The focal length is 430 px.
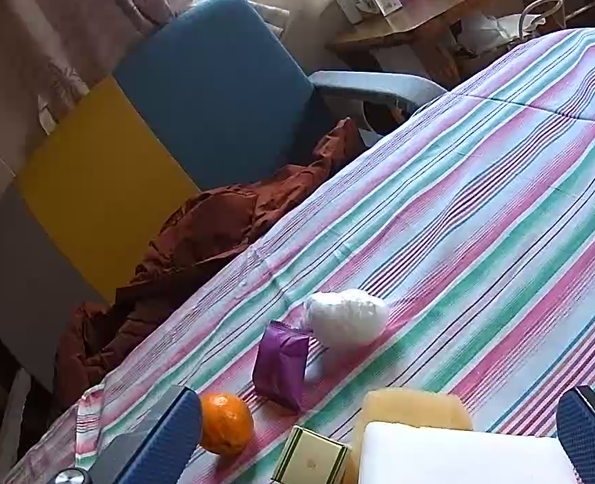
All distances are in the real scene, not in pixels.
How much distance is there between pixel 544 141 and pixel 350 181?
234mm

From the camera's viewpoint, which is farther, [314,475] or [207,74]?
[207,74]

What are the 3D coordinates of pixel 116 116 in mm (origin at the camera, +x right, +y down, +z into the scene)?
(-462, -310, 962)

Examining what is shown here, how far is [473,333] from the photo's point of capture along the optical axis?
0.256 m

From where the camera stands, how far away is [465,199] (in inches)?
14.04

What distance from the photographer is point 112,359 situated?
0.615 meters

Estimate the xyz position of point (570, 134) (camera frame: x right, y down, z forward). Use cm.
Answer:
(25.2, -10.7, 33.2)

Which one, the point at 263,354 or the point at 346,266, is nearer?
the point at 263,354

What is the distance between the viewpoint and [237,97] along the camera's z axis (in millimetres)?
995

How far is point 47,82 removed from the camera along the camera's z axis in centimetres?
104.0

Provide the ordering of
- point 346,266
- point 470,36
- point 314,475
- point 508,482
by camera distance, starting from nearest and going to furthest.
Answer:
1. point 508,482
2. point 314,475
3. point 346,266
4. point 470,36

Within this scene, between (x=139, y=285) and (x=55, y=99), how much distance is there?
0.803m

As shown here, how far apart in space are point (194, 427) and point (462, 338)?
0.667 feet

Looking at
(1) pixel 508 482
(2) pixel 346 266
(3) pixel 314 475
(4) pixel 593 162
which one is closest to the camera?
(1) pixel 508 482

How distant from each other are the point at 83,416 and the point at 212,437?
0.348 meters

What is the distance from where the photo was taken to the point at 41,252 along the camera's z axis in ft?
3.236

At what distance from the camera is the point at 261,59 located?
0.990 metres

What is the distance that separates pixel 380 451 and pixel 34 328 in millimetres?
1185

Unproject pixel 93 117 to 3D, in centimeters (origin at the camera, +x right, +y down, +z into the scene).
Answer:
(-52.6, -31.1, 95.6)

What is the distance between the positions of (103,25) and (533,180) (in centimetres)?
115.4

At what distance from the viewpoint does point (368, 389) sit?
0.279 metres

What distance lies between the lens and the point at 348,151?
2.232 feet
